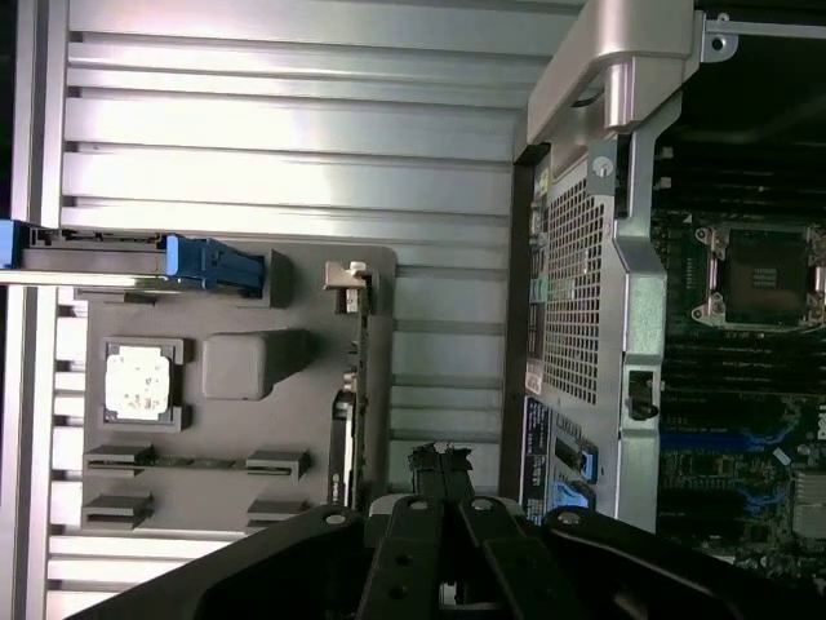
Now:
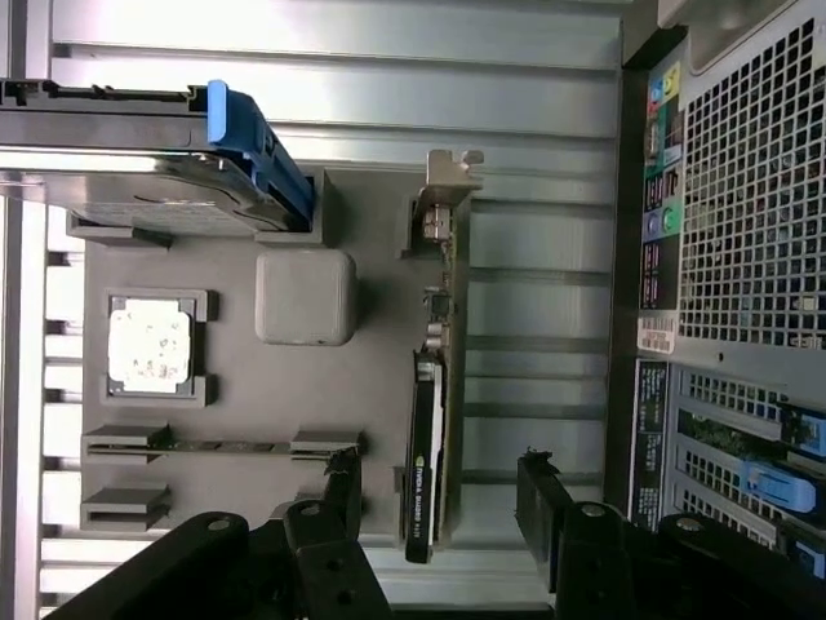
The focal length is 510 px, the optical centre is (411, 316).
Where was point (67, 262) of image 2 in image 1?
[74, 314]
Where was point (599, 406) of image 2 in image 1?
[497, 432]
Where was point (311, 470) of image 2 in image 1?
[264, 482]
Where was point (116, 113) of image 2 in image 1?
[109, 250]
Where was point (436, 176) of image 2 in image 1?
[332, 279]
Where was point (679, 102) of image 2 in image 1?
[547, 199]
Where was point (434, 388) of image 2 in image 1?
[346, 423]
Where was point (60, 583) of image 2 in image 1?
[64, 571]
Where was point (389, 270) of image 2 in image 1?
[329, 323]
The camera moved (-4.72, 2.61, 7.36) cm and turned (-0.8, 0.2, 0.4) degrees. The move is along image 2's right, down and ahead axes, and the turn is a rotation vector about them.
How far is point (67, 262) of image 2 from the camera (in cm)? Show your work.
Match in image 1: (74, 314)
Lens distortion: small
Corrected for the turn = (74, 314) rotated by (0.8, -0.2, -0.4) degrees = (71, 309)
Disparity in y = 309 - 262 = 47 px
Pixels from centre = 309 - 316 = -7 px
Depth = (focal length · move down - pixels from centre · move ahead) / disparity = (510 · 2.61 - (-7) · 7.36) / 47 = (1331.1 - (-51.52)) / 47 = 1382.62 / 47 = 29.4 cm
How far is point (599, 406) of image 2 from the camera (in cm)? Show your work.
Match in image 1: (497, 432)
Lens distortion: small
Corrected for the turn = (497, 432) rotated by (0.8, -0.2, -0.4) degrees = (496, 424)
Disparity in x = 496 - 599 = -103 px
Pixels from centre = 496 - 411 = 85 px
Depth = (focal length · move right - pixels from centre · move ahead) / disparity = (510 · (-4.72) - 85 · 7.36) / (-103) = (-2407.2 - 625.6) / (-103) = -3032.8 / (-103) = 29.4 cm
